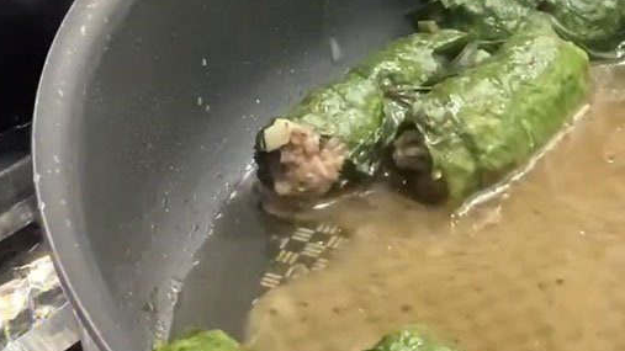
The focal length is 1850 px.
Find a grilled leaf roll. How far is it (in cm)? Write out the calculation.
Location: (351, 116)
Edge pixels: (265, 182), (457, 32)
Apparent size = sqrt((457 - 265)^2 + (182 - 32)^2) = 244 px
Physical size ≈ 6.8 cm
Distance = focal length * physical size / apparent size = 1850 * 6.8 / 244 = 51.6 cm
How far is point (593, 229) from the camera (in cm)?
50.9
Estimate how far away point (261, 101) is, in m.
0.53
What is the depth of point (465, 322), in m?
0.49
